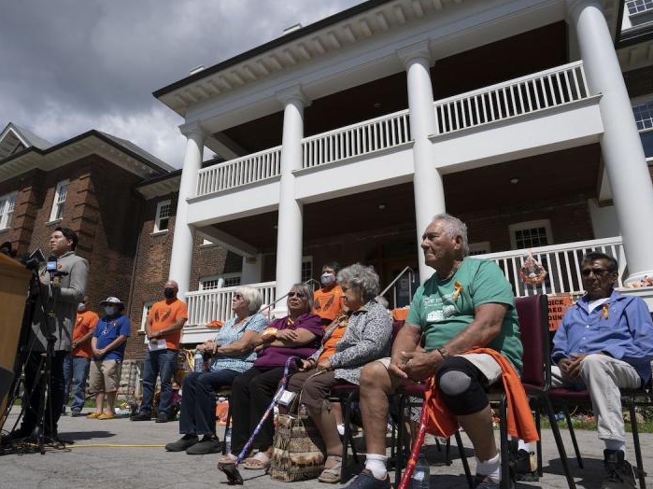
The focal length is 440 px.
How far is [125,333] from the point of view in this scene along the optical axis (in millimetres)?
7355

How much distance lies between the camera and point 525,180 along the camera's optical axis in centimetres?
1072

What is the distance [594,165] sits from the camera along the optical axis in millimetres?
10218

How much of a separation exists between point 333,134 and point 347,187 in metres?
1.66

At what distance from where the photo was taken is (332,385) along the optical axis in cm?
305

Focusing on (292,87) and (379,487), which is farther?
(292,87)

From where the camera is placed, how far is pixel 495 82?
40.4 feet

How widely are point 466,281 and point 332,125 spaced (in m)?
12.1

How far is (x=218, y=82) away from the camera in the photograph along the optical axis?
42.0 feet

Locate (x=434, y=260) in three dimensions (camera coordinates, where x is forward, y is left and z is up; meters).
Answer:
(2.72, -0.64, -0.10)

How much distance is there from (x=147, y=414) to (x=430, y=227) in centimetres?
633

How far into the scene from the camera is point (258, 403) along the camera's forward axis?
3414 mm

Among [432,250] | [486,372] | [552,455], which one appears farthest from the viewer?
[552,455]

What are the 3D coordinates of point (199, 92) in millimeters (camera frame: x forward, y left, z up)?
(13076, 3831, 4538)

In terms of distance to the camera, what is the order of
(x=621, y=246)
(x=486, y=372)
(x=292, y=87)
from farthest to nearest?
1. (x=292, y=87)
2. (x=621, y=246)
3. (x=486, y=372)

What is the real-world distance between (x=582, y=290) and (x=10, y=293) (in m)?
8.41

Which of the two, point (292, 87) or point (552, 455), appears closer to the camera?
point (552, 455)

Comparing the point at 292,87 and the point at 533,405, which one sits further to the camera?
the point at 292,87

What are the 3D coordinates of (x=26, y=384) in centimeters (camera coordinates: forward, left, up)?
(354, 258, -120)

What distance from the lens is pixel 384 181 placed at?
10.1 meters

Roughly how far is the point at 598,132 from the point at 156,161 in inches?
761

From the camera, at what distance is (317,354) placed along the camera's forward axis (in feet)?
11.5

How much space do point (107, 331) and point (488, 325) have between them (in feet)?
22.8
